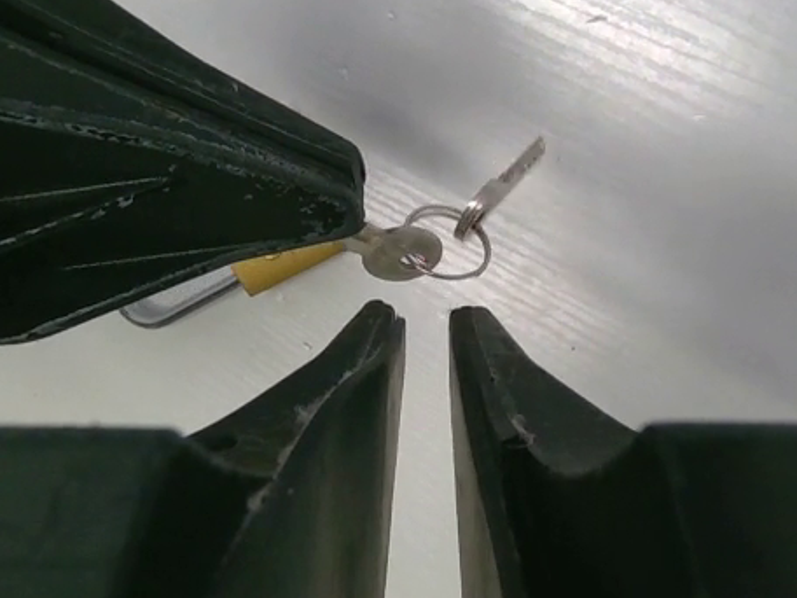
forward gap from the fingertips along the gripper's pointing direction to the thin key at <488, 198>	3 in.
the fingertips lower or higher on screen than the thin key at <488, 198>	Lower.
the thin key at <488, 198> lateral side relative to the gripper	Right.
